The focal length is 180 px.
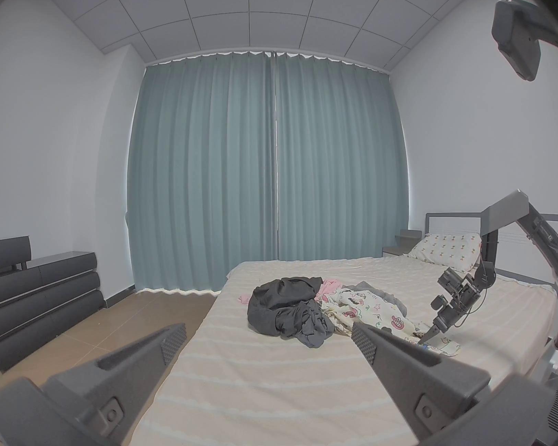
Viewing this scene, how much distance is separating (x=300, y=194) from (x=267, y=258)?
74.6cm

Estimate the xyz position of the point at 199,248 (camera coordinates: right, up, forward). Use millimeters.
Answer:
(-831, -262, 1734)

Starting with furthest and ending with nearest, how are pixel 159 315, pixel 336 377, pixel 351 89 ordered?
pixel 351 89 > pixel 159 315 > pixel 336 377

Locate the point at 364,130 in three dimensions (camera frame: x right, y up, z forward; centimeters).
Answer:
(101.8, 110.4, 188.4)

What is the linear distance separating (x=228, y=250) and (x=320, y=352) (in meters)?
1.507

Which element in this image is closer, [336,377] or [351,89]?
[336,377]

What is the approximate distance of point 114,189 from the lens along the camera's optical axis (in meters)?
1.369

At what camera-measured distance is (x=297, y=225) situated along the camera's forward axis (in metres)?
1.822

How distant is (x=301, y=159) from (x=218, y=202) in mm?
967

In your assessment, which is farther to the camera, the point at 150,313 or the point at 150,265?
the point at 150,265

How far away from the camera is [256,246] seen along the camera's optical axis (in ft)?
5.853

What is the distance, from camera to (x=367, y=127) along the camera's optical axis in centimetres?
188.7

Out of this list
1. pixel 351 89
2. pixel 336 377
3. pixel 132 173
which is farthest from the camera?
pixel 351 89

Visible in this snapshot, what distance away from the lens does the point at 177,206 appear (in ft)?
5.538

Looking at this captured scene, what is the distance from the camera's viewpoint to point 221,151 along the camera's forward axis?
5.642 ft

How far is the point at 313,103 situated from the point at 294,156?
0.713 metres

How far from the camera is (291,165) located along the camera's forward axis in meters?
1.795

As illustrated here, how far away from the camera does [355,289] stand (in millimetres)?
685

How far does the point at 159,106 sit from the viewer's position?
1.596 meters

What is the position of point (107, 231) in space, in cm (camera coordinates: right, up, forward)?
(-166.8, -4.6, 128.2)

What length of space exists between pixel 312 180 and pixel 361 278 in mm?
1143

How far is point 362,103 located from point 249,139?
4.848 ft

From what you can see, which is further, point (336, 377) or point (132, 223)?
point (132, 223)
